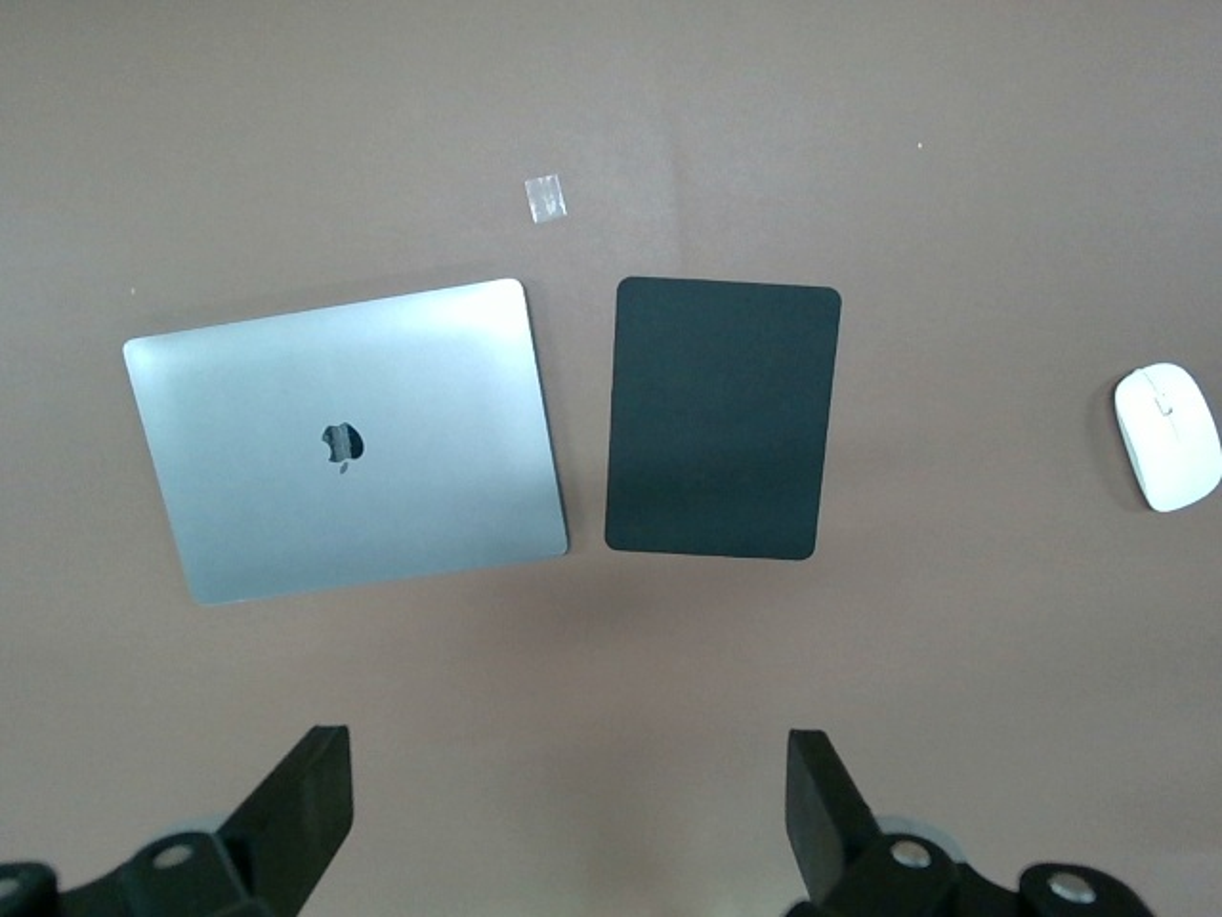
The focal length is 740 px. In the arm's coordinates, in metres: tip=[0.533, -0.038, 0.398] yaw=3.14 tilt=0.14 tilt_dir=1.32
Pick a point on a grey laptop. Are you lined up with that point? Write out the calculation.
Grey laptop: at (363, 440)
Going straight down, the gripper lands at: (621, 428)
Error right in the picture ≈ -0.192 m
Error up in the picture ≈ -0.002 m
Picture right, in the arm's axes = (cos(yaw), sin(yaw)) = (cos(3.14), sin(3.14)) = (-1.000, 0.002)
Picture up, in the arm's axes = (-sin(yaw), cos(yaw)) = (-0.002, -1.000)
Move = error right × picture right + error up × picture up = -0.192 × (-1.000, 0.002) + (-0.002) × (-0.002, -1.000) = (0.192, 0.002) m
New position = tip + move = (0.533, -0.038) + (0.192, 0.002) = (0.725, -0.036) m
Distance to move = √(0.192² + 0.002²) = 0.192 m
Lined up (within 0.02 m)? 0.192 ≥ 0.02, so no
